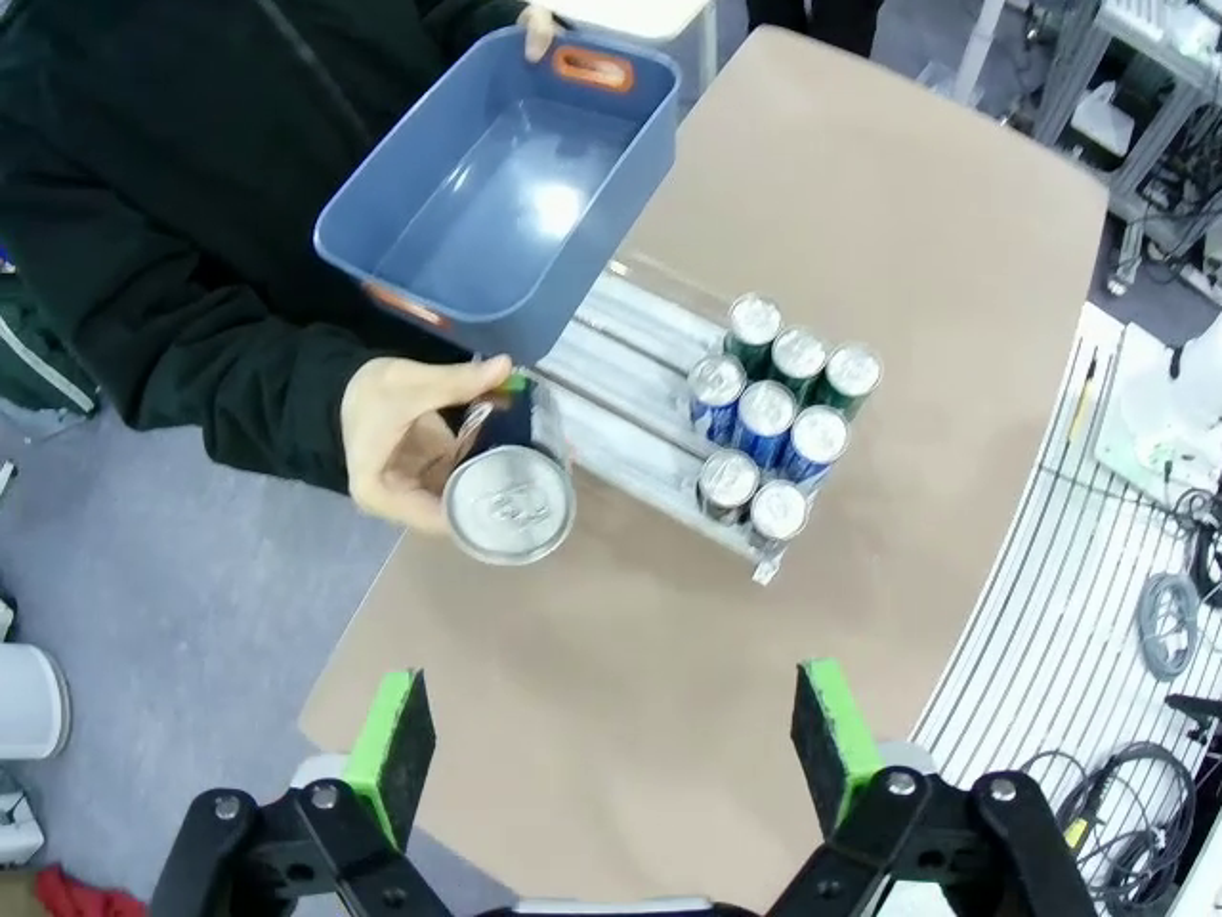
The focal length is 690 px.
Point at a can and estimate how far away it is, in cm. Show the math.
Location: (766, 409)
Endpoints: (739, 415), (787, 432)
Size in pixels = sqrt((787 - 739)^2 + (432 - 415)^2) = 51 px
True size: about 4.6 cm
Distance = focal length * true size / size in pixels = 690 * 4.6 / 51 = 62.2 cm
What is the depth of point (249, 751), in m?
1.57
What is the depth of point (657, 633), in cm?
70.5
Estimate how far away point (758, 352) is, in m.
0.64
